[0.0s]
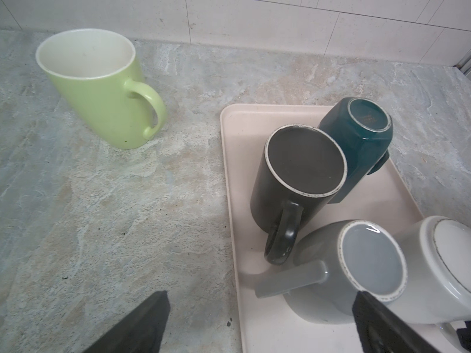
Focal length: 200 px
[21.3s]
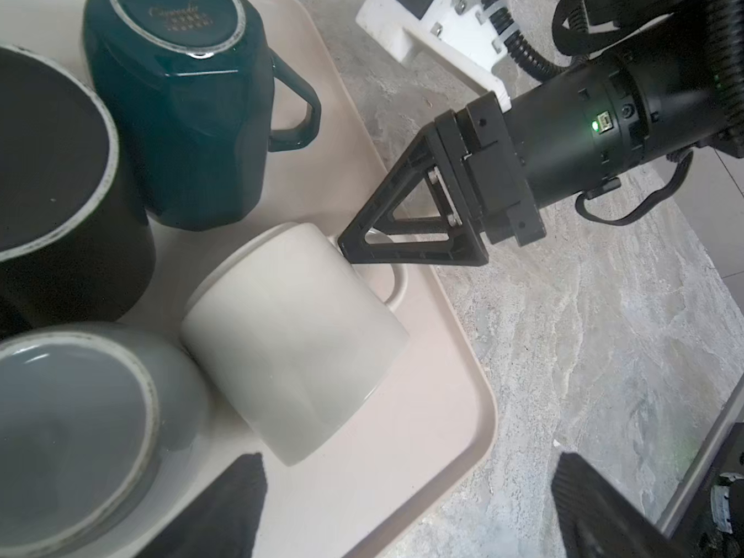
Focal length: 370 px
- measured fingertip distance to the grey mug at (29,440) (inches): 3.9
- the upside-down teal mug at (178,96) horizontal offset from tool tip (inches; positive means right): -3.6
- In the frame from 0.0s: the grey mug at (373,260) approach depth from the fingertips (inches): 1.5
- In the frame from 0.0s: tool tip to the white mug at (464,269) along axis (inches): 2.1
